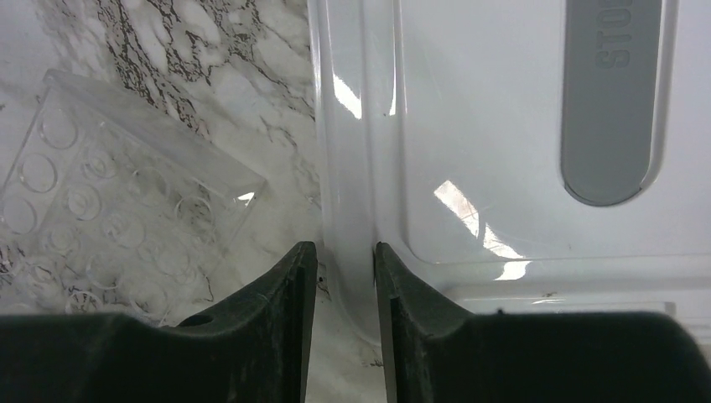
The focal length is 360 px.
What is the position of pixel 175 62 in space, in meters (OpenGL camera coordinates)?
(-0.077, 0.060, -0.153)

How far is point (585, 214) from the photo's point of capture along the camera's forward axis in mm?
151

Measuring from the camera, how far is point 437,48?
5.68 inches

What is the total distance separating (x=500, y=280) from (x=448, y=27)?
0.108 meters

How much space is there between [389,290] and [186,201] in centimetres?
11.2

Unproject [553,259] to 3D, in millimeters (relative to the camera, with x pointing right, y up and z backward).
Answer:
(84, -24, -156)

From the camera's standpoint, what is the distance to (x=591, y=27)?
0.454 feet

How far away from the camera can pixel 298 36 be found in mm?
148

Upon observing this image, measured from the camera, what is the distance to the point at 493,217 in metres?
0.155

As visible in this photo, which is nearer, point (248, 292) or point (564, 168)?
point (248, 292)

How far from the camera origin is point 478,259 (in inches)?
6.23

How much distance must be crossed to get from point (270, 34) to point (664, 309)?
7.98 inches

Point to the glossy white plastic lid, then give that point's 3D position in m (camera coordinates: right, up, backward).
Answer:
[485, 109], at (0.052, 0.038, -0.147)

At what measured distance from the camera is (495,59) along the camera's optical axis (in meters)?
0.143

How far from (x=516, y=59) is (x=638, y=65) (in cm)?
4.6

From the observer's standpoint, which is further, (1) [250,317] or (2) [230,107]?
(2) [230,107]

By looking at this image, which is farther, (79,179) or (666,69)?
(79,179)

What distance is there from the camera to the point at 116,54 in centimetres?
15.4
